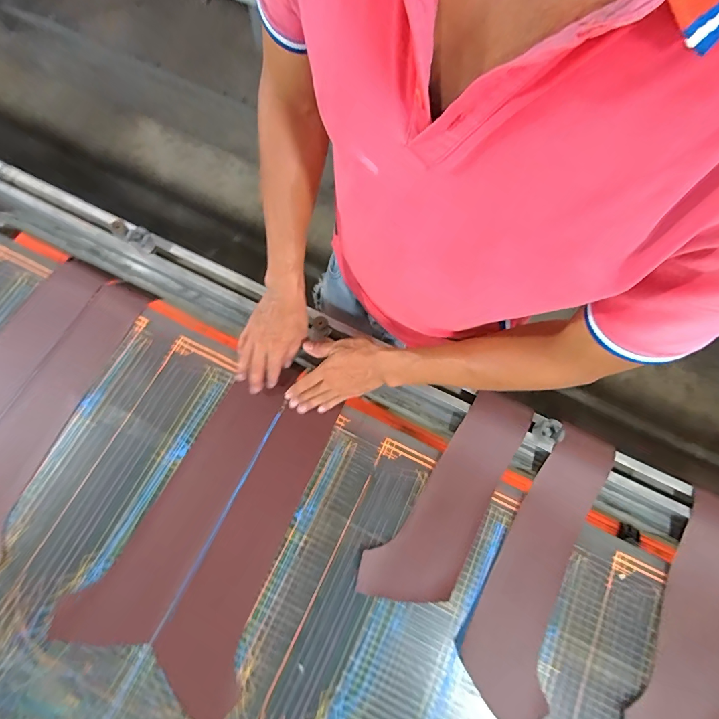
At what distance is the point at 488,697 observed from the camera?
0.515 metres

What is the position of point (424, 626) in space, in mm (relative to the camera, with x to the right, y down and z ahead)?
(91, 376, 541)

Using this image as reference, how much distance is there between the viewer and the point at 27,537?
0.547 m

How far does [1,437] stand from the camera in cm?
57.6

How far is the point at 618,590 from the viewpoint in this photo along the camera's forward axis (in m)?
0.563

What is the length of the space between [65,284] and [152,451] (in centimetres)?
33.5

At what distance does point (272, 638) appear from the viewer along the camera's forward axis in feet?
1.735

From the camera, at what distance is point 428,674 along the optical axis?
524 mm

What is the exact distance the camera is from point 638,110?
0.170 m

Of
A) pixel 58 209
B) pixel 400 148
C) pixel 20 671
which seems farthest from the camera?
pixel 58 209

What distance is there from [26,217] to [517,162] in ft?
2.780

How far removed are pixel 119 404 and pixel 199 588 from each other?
1.022 ft

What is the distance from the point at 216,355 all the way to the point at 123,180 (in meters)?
1.373

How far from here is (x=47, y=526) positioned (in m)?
0.553

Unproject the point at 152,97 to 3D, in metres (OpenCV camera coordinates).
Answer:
(-0.897, -1.135, 1.660)

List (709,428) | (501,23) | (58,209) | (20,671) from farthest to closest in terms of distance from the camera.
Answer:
(709,428) > (58,209) > (20,671) > (501,23)

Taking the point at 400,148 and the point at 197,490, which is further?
the point at 197,490

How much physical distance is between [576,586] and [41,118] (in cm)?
231.2

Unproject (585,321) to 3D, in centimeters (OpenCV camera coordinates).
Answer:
(19.1, -3.2, 32.3)

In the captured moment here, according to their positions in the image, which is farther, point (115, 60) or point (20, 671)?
point (115, 60)

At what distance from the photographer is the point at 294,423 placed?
2.186ft

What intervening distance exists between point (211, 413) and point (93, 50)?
2.012m

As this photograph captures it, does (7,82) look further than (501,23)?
Yes
